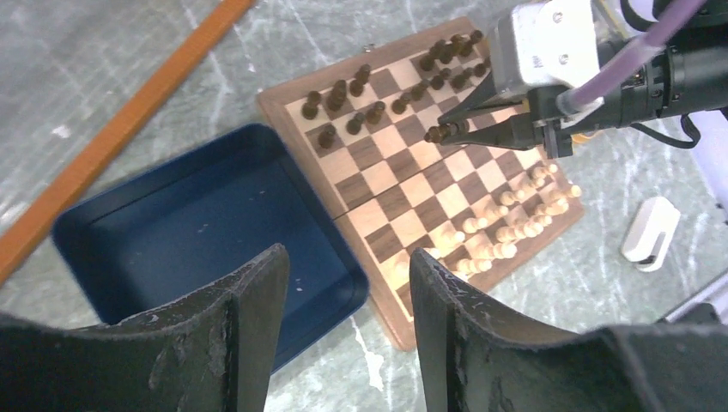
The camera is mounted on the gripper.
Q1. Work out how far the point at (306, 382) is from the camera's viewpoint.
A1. approximately 341 mm

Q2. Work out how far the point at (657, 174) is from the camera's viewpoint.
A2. approximately 542 mm

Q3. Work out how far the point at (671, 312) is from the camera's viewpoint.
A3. approximately 494 mm

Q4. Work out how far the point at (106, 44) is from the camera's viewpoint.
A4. approximately 349 mm

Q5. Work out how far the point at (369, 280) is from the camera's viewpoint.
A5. approximately 353 mm

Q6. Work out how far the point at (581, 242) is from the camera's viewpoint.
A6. approximately 472 mm

